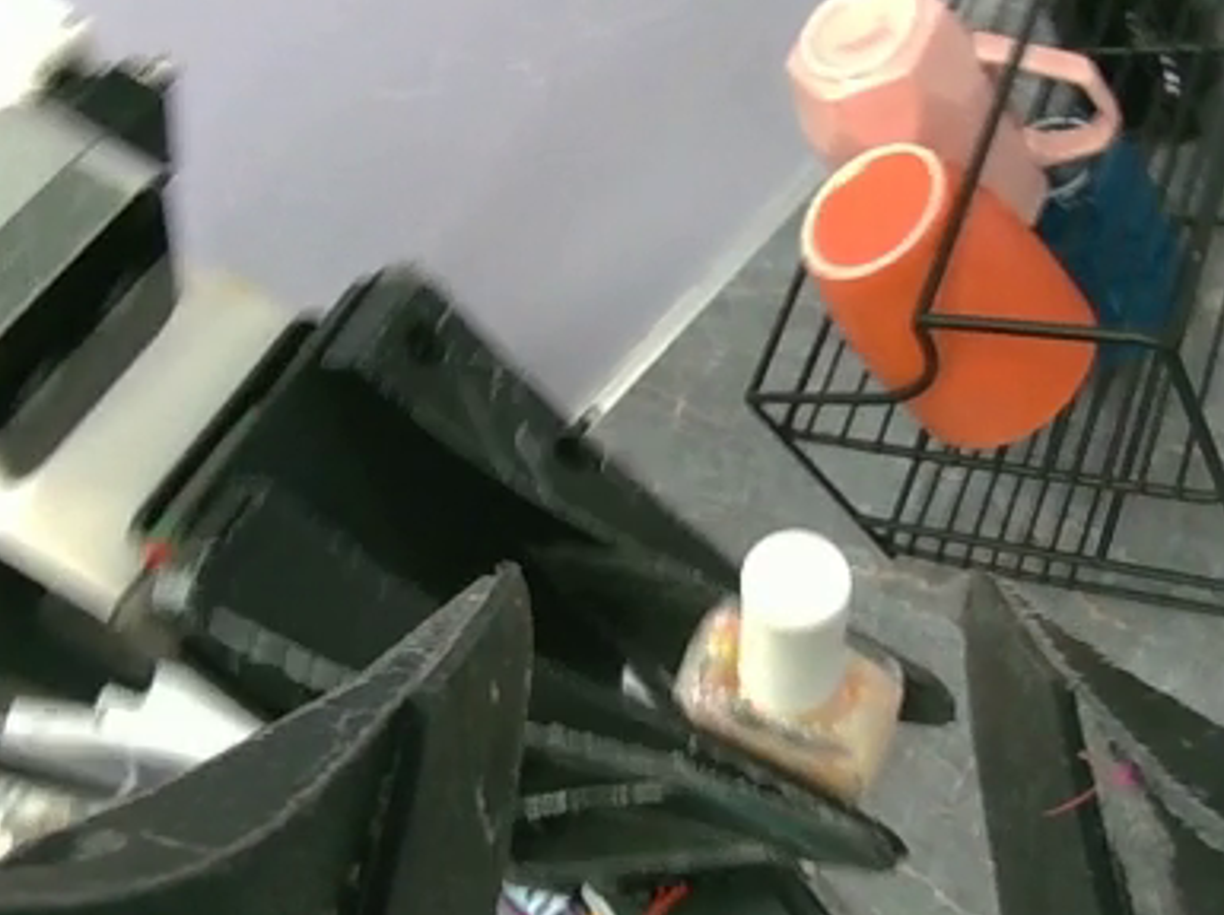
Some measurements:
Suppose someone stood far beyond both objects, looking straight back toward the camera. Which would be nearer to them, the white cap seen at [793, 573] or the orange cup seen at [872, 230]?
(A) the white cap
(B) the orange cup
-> B
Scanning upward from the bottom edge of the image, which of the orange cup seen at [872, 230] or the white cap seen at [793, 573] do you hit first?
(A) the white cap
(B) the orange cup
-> A
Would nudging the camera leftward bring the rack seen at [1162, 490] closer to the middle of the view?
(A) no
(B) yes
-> A
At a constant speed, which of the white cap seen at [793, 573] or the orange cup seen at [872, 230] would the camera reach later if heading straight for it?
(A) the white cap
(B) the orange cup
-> B
